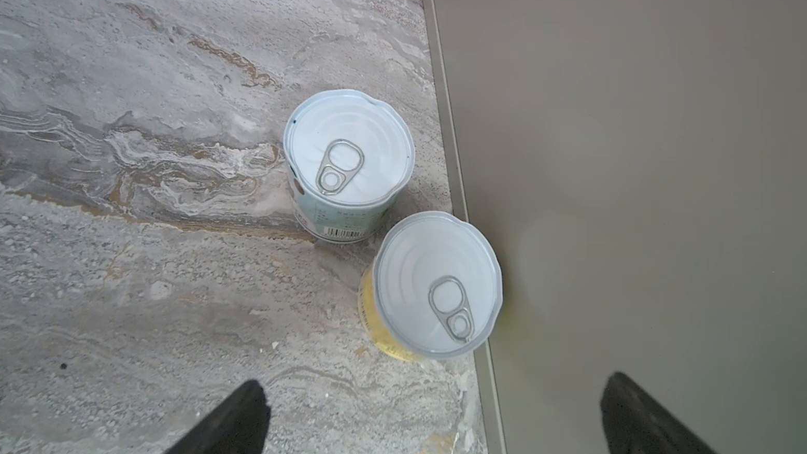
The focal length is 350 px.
Prompt: Would you say the end effector should go up or down, in its camera view, to point directly at the marble at (155, 9)?
Response: up

Prompt: Please check if the fingers are aligned to the barcode within 0.03 m.
Response: Nope.

Prompt: Along the approach direction, how far must the gripper still advance to reach the yellow floor can at (431, 283), in m? Just the number.
Response: 0.089

Prompt: Give me the side offset to the marble at (155, 9), measured from the fingertips. Answer in m. Just the number. Use signs: + is right.
Response: -0.206

